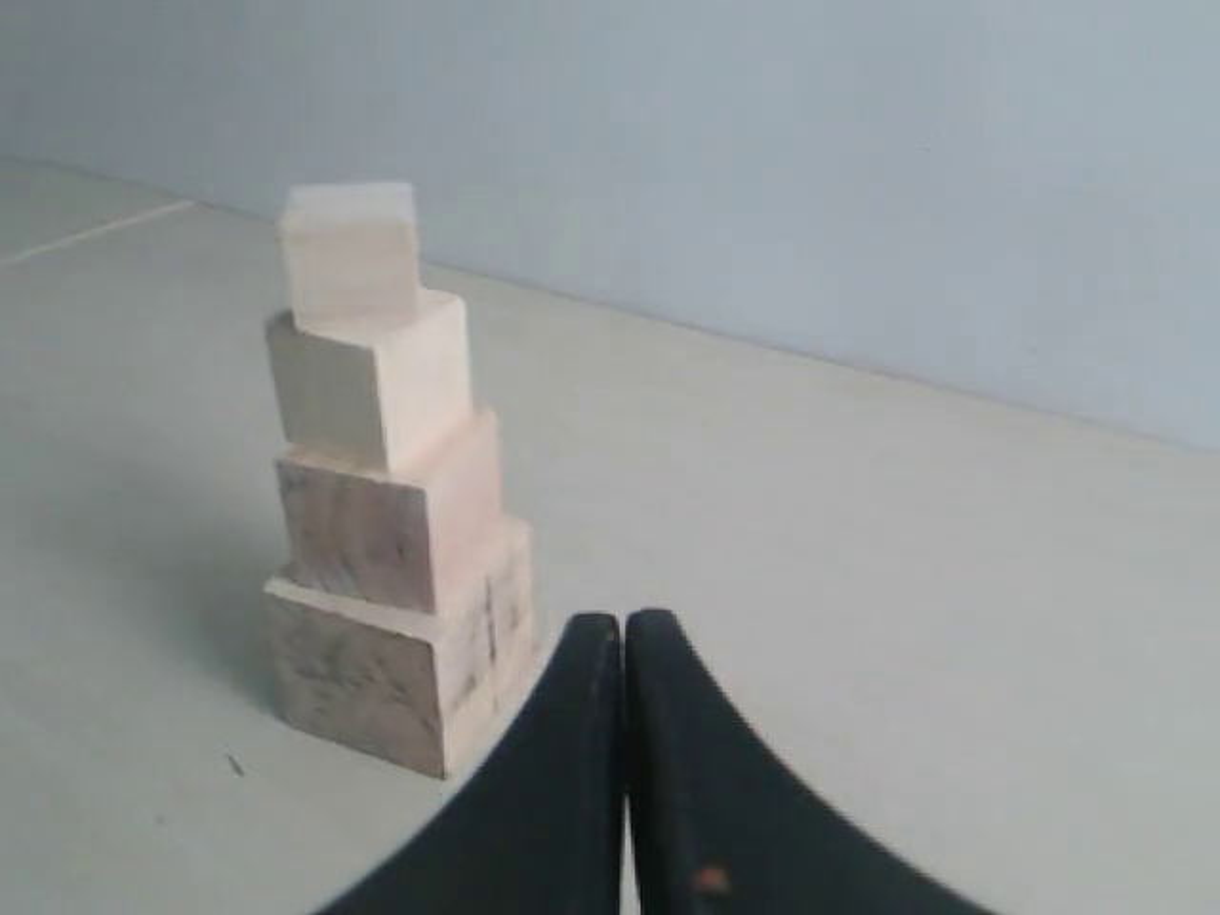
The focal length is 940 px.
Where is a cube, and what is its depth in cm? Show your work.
Pixel: (374, 391)
Opposite edges: (278, 401), (470, 370)
Apparent size = √((470 - 278)² + (401 - 370)²) = 194 px
True size ≈ 6.8 cm
Distance from the camera = focal length × true size / apparent size = 940 × 6.8 / 194 = 32.9 cm
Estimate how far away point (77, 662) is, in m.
0.438
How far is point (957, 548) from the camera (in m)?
0.511
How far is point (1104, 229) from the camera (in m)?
0.565
